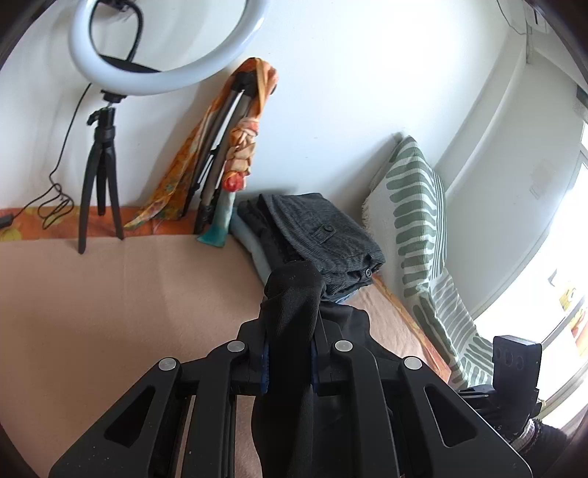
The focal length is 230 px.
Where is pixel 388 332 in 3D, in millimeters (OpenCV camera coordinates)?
(220, 193, 447)

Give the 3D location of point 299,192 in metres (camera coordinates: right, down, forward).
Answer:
(0.024, -0.139, 0.578)

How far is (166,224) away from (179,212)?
0.115ft

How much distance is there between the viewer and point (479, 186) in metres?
0.950

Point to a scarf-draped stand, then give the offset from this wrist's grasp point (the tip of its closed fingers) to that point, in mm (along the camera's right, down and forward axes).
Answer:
(234,147), offset (-80, -175, 165)

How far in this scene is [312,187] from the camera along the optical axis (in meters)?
0.592

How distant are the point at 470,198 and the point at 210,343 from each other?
143.9cm

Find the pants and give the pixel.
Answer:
[290, 293]

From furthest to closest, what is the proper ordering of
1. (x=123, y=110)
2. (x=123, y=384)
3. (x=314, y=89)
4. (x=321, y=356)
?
1. (x=314, y=89)
2. (x=123, y=110)
3. (x=123, y=384)
4. (x=321, y=356)

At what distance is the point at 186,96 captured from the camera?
0.270m

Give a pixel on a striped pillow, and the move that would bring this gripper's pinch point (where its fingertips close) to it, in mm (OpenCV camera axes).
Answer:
(419, 206), offset (390, -155, 467)

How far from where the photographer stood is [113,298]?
8.55 inches

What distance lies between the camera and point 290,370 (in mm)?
84

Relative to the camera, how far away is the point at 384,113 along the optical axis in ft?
1.660

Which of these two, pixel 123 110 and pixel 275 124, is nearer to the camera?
pixel 123 110

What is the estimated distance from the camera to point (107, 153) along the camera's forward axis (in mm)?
196

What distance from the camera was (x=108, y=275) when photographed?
232 millimetres

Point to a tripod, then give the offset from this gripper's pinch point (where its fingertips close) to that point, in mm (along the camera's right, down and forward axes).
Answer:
[110, 154], offset (-227, -149, 70)

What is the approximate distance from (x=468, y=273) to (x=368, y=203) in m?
0.996

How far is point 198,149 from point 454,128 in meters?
1.093

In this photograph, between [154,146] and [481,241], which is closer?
[154,146]
